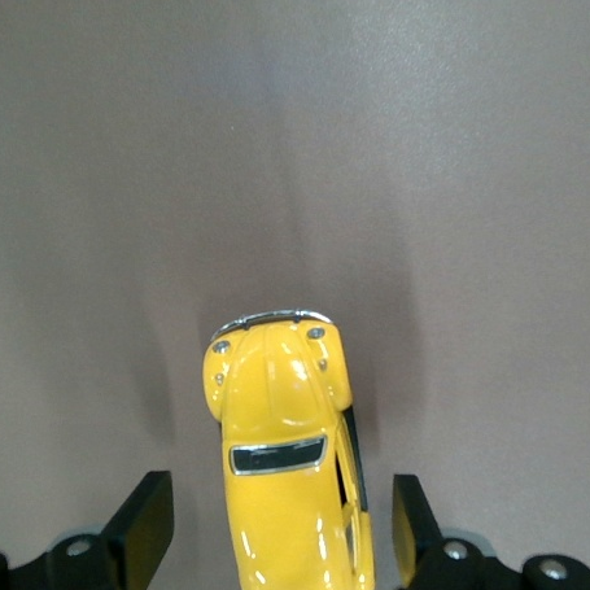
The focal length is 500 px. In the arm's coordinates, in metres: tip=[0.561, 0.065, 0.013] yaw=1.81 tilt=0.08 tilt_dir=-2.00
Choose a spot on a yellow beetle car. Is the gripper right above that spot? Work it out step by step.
Yellow beetle car: at (278, 388)
Where the gripper would land: (286, 494)
Gap right in the image ≈ 0.000 m
Gap up in the image ≈ 0.038 m
Image right, in the arm's axes = (cos(yaw), sin(yaw)) = (cos(1.81), sin(1.81)) = (-0.237, 0.972)
Image up, in the arm's axes = (-sin(yaw), cos(yaw)) = (-0.972, -0.237)
Move = gap right * image right + gap up * image up = 0.000 * (-0.237, 0.972) + 0.038 * (-0.972, -0.237) = (-0.037, -0.009) m
New position = tip + move = (0.561, 0.065) + (-0.037, -0.009) = (0.524, 0.056) m
Length of the move = sqrt((-0.037)^2 + (-0.009)^2) = 0.038 m
Lined up (within 0.02 m)? 0.038 >= 0.02, so no
